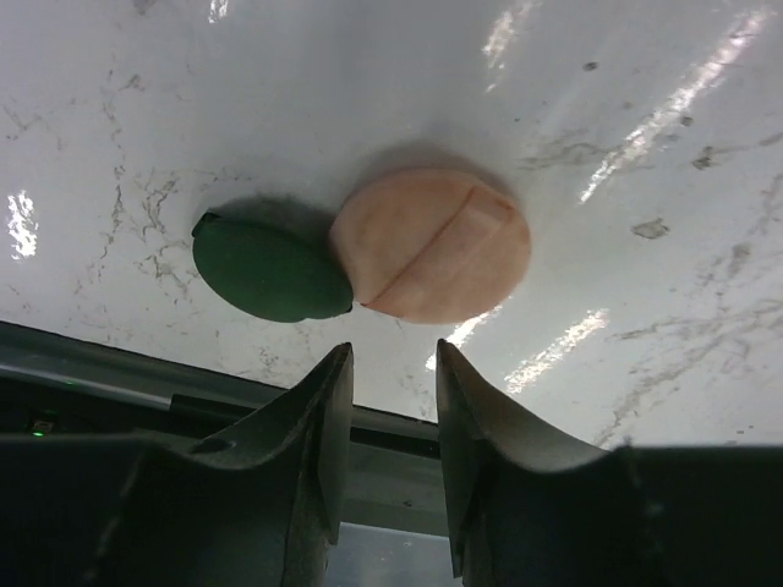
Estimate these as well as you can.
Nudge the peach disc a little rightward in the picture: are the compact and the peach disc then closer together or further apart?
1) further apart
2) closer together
1
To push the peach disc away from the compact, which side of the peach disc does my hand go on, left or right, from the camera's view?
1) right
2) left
2
